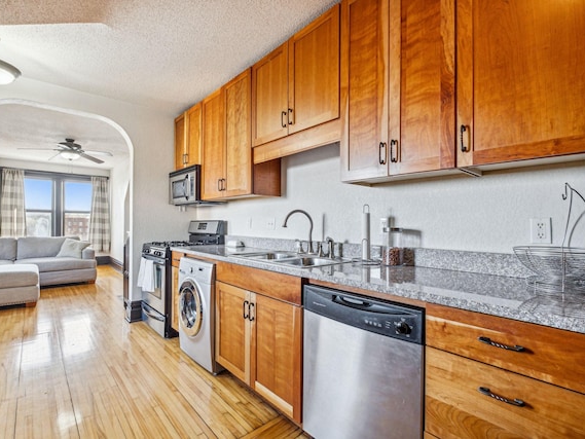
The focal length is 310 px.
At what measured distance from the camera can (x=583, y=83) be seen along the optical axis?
1.06 metres

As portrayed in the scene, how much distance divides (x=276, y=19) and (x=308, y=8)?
228mm

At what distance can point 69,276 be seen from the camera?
5.11 m

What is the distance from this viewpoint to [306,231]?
2489mm

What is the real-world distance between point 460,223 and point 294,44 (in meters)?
1.56

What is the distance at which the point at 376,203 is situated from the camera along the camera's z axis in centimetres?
201

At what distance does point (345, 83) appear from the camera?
69.6 inches

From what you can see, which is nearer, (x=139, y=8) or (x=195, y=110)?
(x=139, y=8)

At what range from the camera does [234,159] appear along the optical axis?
2673mm

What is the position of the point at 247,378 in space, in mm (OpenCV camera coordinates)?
(-284, 995, 1928)

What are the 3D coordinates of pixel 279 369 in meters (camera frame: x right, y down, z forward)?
(-0.08, 0.83, 1.71)

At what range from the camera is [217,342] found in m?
2.22

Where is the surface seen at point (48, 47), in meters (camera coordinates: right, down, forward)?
(-1.87, -1.31, 2.33)

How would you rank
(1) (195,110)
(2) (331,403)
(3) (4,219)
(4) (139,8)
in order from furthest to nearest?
(3) (4,219)
(1) (195,110)
(4) (139,8)
(2) (331,403)

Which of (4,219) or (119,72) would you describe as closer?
(119,72)

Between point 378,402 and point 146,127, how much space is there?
360cm

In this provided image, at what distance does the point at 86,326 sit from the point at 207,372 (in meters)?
1.81

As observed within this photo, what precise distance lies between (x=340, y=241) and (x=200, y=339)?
1.29 metres

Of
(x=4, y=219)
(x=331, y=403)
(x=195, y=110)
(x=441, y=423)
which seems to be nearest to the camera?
(x=441, y=423)

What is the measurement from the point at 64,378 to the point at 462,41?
10.2 ft

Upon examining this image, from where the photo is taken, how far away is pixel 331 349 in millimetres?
1417

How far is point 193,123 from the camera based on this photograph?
3.37 m

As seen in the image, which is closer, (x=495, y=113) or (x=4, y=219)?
(x=495, y=113)
